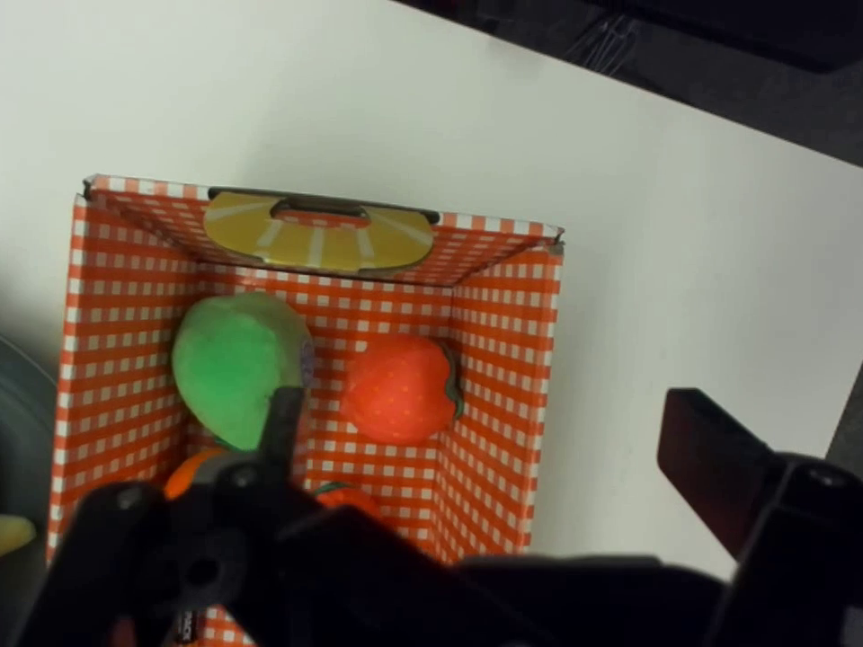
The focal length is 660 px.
Q: For someone standing across from the camera and looking straight back at it, is the strawberry near (399,388) to the right or left of the pear?
A: left
Q: Should a gripper that must stay clear of the strawberry near (399,388) avoid moving right from the pear, as seen by the camera?
A: yes
Q: Splitting the image down the middle and listing items per half, on which half's list, left or right, does the box near (120,358) not appear?
A: right
